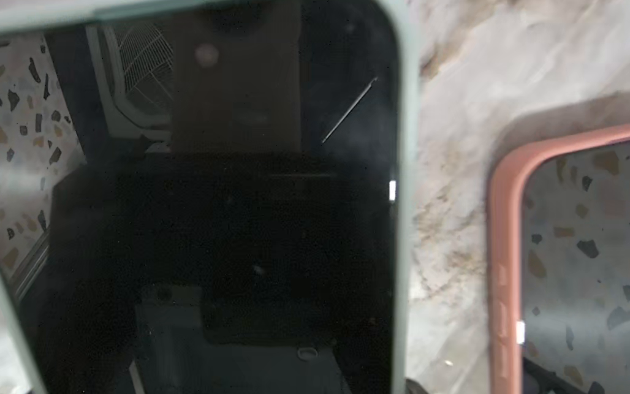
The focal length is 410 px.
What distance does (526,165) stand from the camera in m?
0.131

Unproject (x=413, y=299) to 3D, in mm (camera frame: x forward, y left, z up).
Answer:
(142, -29, -30)

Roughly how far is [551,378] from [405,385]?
0.260 feet

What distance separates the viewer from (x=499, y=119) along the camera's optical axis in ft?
0.453

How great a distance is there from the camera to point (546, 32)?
0.449 feet

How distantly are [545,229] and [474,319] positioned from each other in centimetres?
3.5

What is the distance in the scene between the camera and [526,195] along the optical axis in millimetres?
133

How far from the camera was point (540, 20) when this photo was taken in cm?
13.5

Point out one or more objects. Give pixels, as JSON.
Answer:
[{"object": "mint-cased phone", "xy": [173, 201]}]

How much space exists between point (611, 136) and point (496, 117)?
30 mm

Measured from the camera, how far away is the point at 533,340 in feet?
0.480

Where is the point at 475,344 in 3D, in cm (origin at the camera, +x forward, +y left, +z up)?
(15.4, -5.0, -4.5)

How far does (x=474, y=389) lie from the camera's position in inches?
6.22

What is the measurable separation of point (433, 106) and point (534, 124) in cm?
3.4

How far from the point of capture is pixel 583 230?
5.60 inches
